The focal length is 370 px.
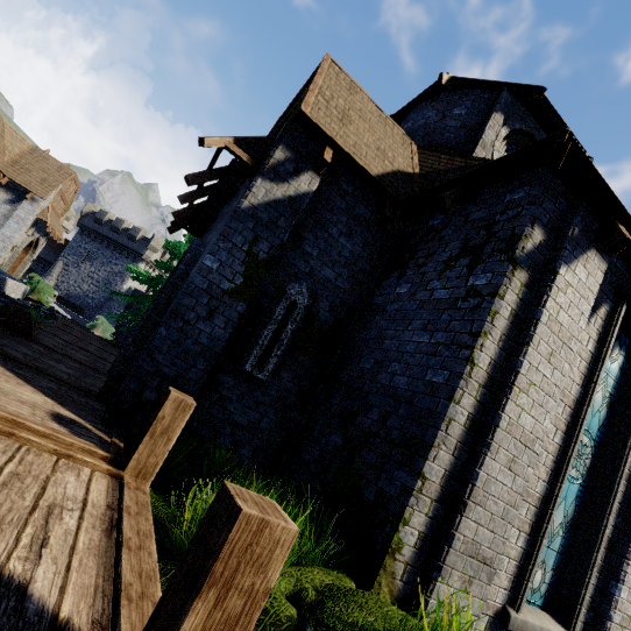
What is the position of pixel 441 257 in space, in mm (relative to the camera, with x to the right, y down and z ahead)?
(2068, -939, 6255)

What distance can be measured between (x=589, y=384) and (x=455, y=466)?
110 inches

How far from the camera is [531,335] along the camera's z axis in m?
4.86

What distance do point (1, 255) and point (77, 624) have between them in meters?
29.2

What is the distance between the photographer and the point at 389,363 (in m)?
5.81

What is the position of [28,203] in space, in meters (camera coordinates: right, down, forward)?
(-19.04, -7.43, 24.16)

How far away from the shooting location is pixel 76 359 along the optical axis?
29.5 feet

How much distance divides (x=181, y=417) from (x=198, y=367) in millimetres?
1578

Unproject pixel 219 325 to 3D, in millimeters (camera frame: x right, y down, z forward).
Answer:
(-1571, 167, 6008)

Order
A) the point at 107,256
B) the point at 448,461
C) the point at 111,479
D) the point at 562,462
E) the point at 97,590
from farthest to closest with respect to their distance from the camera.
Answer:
the point at 107,256
the point at 562,462
the point at 448,461
the point at 111,479
the point at 97,590

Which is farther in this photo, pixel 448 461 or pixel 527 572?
pixel 527 572

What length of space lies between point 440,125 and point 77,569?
12.2m

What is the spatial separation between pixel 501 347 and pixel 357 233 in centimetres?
367

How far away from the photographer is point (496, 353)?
190 inches

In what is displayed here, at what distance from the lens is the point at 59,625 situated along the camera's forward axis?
1919 mm

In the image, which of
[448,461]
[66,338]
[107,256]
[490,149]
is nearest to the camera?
[448,461]

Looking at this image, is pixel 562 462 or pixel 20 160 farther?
pixel 20 160

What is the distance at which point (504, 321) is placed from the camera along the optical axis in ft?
16.1

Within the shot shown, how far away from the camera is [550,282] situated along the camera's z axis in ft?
16.6

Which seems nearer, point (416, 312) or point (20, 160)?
point (416, 312)

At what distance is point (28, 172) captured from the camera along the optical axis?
24.5m

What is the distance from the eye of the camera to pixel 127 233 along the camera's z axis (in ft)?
150

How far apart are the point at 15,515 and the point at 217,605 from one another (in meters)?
2.01
